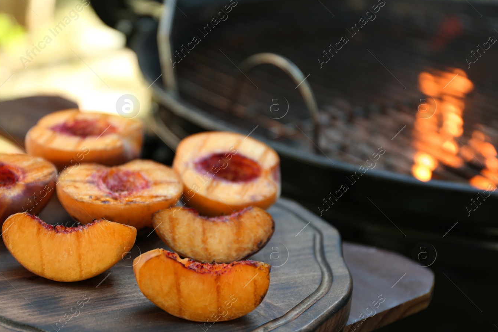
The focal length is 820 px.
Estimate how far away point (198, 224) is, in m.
0.466
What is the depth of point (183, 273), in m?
0.424
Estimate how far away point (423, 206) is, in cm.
55.5
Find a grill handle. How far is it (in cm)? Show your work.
Pixel: (291, 74)
Edges: (245, 60), (319, 113)
Size in pixels = √((319 − 245)² + (113 − 60)²) = 91 px
Actual size ≈ 6.7 cm
Distance = focal length × actual size ÷ size in pixels = 820 × 6.7 ÷ 91 = 60.4 cm
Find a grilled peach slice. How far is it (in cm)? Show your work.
Pixel: (201, 285)
Edges: (135, 276), (265, 294)
Size in pixels = √((265 − 135)² + (294 − 276)²) = 131 px
Actual size ≈ 6.8 cm
Distance = focal length × actual size ÷ size in pixels = 820 × 6.8 ÷ 131 = 42.6 cm
